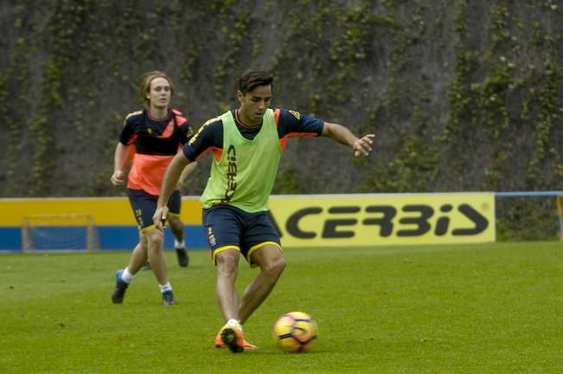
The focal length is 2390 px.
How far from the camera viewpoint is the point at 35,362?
50.6ft

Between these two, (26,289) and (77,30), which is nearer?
(26,289)

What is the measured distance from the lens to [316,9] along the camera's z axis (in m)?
50.7

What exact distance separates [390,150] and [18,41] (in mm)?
8732

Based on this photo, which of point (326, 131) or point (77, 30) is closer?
point (326, 131)

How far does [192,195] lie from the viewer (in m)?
52.0

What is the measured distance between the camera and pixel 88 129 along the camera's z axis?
172ft

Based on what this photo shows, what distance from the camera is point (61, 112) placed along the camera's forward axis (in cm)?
5250

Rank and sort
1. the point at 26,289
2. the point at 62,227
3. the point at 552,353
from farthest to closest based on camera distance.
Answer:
the point at 62,227
the point at 26,289
the point at 552,353

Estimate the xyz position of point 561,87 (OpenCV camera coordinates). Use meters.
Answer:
(5.74, -2.03, 48.97)

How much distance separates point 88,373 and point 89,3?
3840 cm

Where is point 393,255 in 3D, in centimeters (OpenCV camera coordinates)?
(160, 99, 3428)

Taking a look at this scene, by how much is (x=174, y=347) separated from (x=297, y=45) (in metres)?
34.6

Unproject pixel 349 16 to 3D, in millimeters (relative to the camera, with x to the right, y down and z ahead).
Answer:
(1437, -3573, 50250)

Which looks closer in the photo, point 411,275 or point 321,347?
point 321,347

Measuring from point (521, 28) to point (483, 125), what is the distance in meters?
2.17

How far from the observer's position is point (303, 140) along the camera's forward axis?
168 feet

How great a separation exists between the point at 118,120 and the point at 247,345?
36.4 m

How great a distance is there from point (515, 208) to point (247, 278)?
19.9 m

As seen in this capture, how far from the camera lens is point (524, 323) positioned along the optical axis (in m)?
18.5

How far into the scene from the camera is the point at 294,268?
103 ft

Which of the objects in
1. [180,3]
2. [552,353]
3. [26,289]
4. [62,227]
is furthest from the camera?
[180,3]

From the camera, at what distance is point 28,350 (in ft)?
54.7
